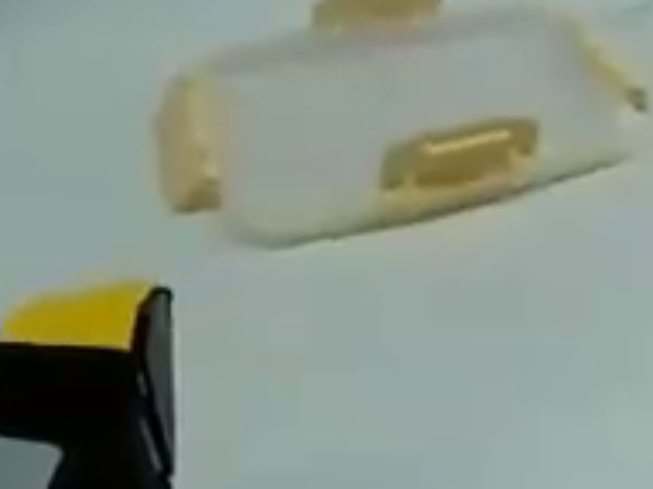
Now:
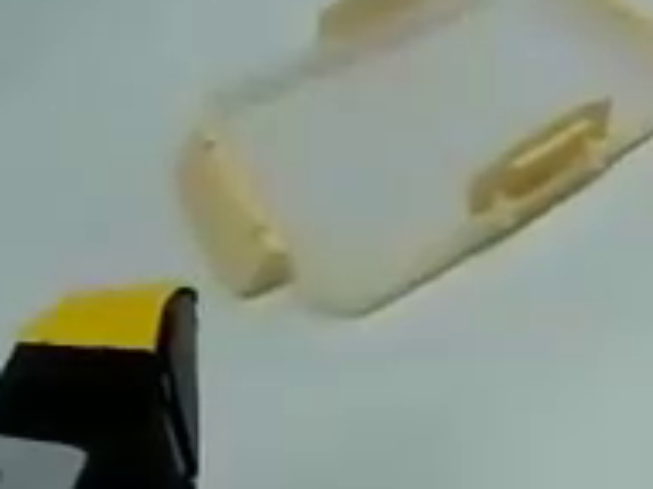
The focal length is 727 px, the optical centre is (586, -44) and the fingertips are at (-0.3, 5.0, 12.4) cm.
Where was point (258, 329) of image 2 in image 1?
[182, 239]
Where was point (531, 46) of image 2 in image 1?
[492, 66]
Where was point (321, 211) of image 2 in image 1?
[261, 162]
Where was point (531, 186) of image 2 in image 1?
[447, 180]
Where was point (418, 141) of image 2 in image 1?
[369, 127]
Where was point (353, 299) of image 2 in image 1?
[268, 233]
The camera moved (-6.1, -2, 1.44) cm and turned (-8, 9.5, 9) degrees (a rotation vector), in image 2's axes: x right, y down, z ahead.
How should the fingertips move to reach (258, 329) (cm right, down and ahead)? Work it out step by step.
Match in image 1: (182, 239)
Lens distortion: too large to triangulate
Depth ≈ 18.1 cm
Right of the camera ≈ -9.8 cm
Down from the camera ≈ 11.2 cm
From the fingertips = (right, down, depth) - fingertips = (-9.8, 11.2, 18.1) - (-0.3, 5.0, 12.4) = (-9.5, 6.2, 5.7) cm
Between the fingers? no
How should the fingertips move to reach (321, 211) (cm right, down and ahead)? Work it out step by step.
Match in image 1: (261, 162)
Lens distortion: noticeable, but triangulation still works here
With the camera's turn undone = (261, 162) rotated by (8, -9.5, -9) degrees = (151, 129)
Disparity in x = 151 - 321 = -170 px
Pixels from centre = 151 - 586 = -435 px
Depth = (focal length × move right - pixels from centre × move ahead) / disparity = (727 × (-6.1) - (-435) × 1.44) / (-170) = (-4434.7 - (-626.4)) / (-170) = -3808.3 / (-170) = 22.4 cm
Right of the camera ≈ -9.0 cm
Down from the camera ≈ 8.6 cm
From the fingertips = (right, down, depth) - fingertips = (-9.0, 8.6, 22.4) - (-0.3, 5.0, 12.4) = (-8.7, 3.6, 10.0) cm
Between the fingers? no
